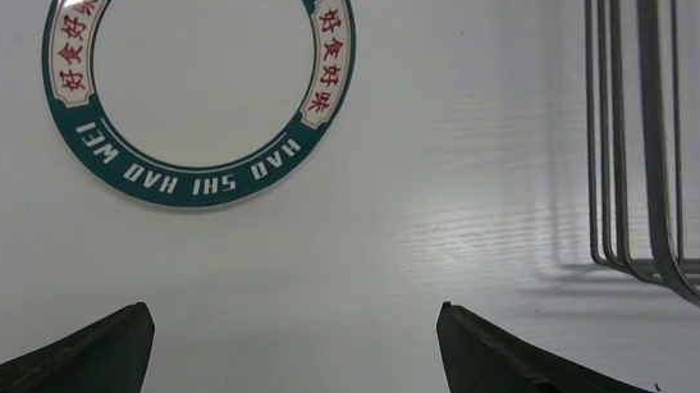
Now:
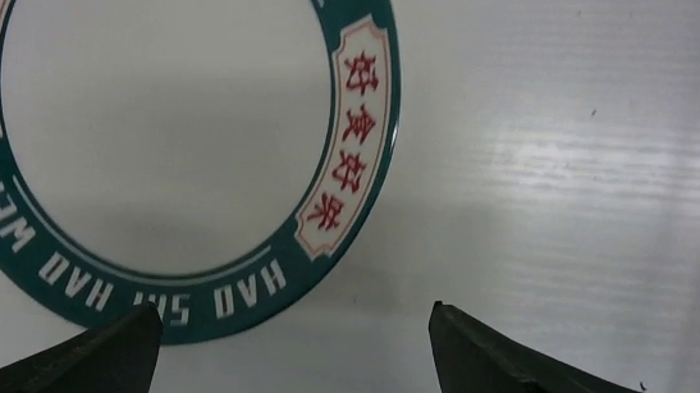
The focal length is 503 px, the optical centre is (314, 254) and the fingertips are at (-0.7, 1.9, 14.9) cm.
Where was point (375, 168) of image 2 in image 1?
[346, 69]
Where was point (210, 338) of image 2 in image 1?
[253, 192]
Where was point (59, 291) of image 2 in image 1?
[139, 185]
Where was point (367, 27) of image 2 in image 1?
out of view
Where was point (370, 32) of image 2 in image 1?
out of view
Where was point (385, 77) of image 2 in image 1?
[345, 19]
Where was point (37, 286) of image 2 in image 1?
[123, 183]
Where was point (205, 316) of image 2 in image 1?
[246, 181]
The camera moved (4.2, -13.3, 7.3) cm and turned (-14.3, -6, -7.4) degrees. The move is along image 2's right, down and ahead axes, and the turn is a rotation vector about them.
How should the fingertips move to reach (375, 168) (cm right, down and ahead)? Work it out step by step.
In image 1: (346, 69)
Lens distortion: small
Without the rotation = (346, 69) rotated by (14.3, 6, 7.4) degrees = (444, -85)
Disparity in y = -85 − 168 = -253 px
Pixels from centre = -85 − 254 = -339 px
Depth = (focal length × move down − pixels from centre × move ahead) / disparity = (503 × (-13.3) − (-339) × 7.3) / (-253) = (-6689.9 − (-2474.7)) / (-253) = -4215.2 / (-253) = 16.7 cm
Right of the camera = (x − centre x) × depth / focal length = (375 − 314) × 16.7 / 503 = 2.0 cm
Down from the camera = (y − centre y) × depth / focal length = (168 − 254) × 16.7 / 503 = -2.9 cm
From the fingertips = (right, down, depth) − fingertips = (2.0, -2.9, 16.7) − (-0.7, 1.9, 14.9) = (2.7, -4.8, 1.8) cm
Between the fingers? no
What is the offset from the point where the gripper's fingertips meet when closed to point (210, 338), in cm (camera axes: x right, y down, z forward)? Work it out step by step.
In image 1: (253, 192)
Lens distortion: small
Without the rotation = (253, 192) rotated by (14.3, 6, 7.4) degrees = (321, 54)
Disparity in y = 54 − 338 = -284 px
Pixels from centre = 54 − 254 = -200 px
Depth = (focal length × move down − pixels from centre × move ahead) / disparity = (503 × (-13.3) − (-200) × 7.3) / (-284) = (-6689.9 − (-1460)) / (-284) = -5229.9 / (-284) = 18.4 cm
Right of the camera = (x − centre x) × depth / focal length = (210 − 314) × 18.4 / 503 = -3.8 cm
Down from the camera = (y − centre y) × depth / focal length = (338 − 254) × 18.4 / 503 = 3.1 cm
From the fingertips = (right, down, depth) − fingertips = (-3.8, 3.1, 18.4) − (-0.7, 1.9, 14.9) = (-3.1, 1.2, 3.5) cm
Between the fingers? no
